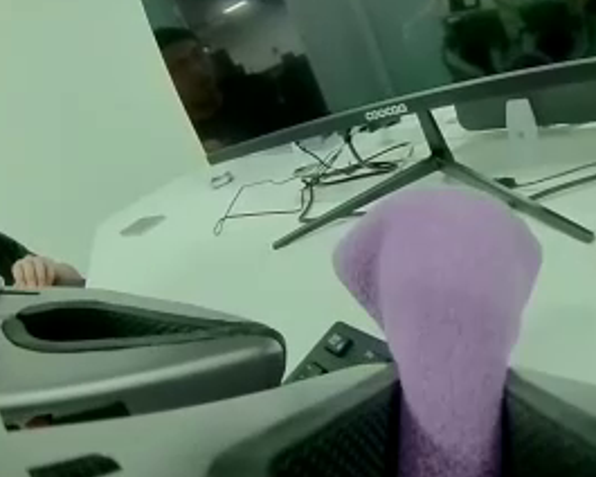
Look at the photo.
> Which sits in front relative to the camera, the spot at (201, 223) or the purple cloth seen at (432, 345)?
The purple cloth seen at (432, 345).
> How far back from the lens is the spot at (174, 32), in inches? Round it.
Roughly 16 in.
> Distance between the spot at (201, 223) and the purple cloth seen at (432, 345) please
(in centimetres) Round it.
Roughly 66 cm.
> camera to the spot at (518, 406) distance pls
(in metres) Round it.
Roughly 0.07 m.
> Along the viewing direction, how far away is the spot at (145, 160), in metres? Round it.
Roughly 2.12 m.
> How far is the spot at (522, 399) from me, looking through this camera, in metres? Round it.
Roughly 0.07 m.
